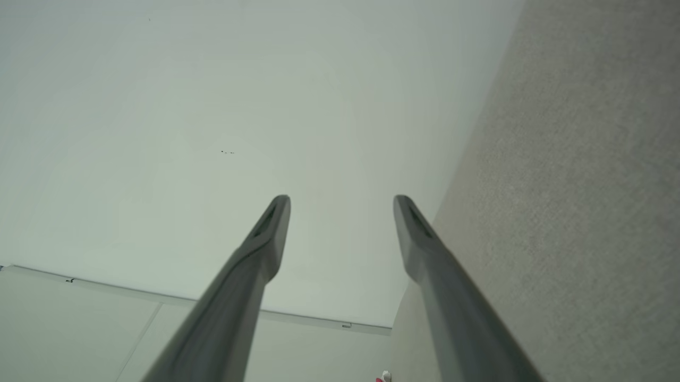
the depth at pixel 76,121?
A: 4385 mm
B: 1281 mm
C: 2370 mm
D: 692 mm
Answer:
D
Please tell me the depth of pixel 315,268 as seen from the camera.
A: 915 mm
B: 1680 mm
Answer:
A
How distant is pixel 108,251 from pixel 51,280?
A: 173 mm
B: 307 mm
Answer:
B
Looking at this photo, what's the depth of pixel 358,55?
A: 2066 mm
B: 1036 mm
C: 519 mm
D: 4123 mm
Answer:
C
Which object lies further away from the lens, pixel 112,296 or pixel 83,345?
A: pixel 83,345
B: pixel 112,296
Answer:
B
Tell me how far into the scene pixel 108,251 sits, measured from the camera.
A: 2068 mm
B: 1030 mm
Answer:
B
